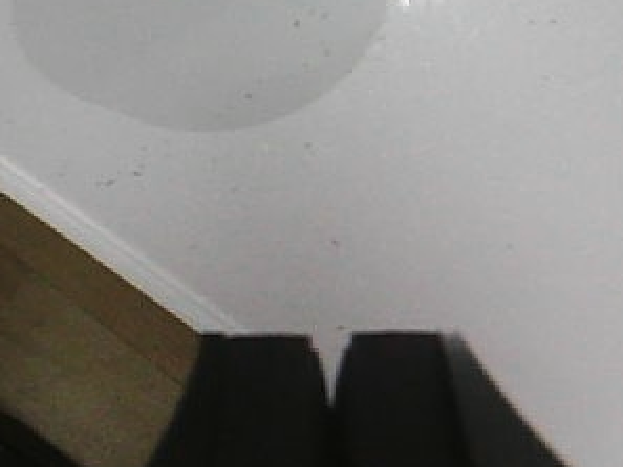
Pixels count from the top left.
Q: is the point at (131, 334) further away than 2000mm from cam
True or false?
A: false
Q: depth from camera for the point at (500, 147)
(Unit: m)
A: Roughly 0.362m from the viewpoint.
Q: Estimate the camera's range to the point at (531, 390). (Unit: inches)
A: About 13.4in.
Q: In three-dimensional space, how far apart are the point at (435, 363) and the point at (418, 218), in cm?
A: Close to 25.0cm.
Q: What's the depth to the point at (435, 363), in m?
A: Roughly 0.107m.
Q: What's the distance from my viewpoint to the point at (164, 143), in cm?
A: 36.2cm or so.
